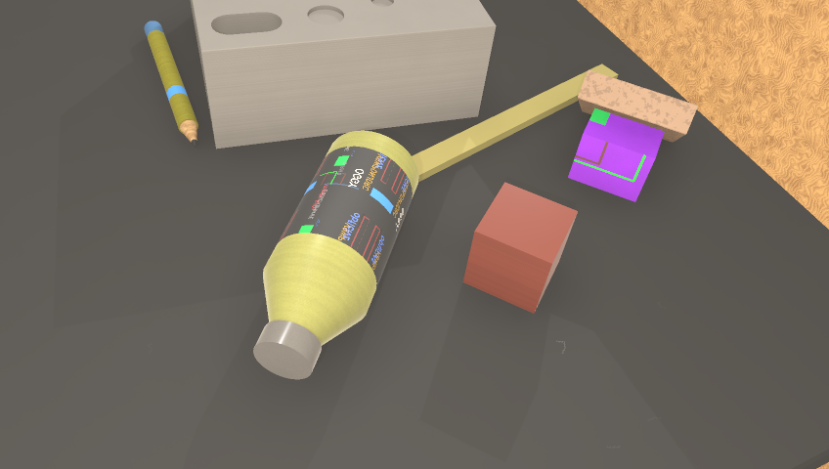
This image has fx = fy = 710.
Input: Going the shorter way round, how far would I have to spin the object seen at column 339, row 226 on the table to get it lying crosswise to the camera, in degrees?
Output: 75 degrees
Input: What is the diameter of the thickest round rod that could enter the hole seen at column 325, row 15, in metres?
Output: 0.024 metres
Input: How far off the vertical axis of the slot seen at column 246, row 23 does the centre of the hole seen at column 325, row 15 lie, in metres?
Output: 0.051 metres
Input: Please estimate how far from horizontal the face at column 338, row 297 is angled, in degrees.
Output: 53 degrees
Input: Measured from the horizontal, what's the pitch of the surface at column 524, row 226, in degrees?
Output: 0 degrees
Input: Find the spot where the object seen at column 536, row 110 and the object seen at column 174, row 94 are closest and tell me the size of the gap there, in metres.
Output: 0.116 metres
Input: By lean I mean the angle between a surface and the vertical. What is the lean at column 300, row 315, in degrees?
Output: 59 degrees
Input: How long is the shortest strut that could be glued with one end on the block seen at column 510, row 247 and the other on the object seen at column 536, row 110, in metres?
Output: 0.062 metres
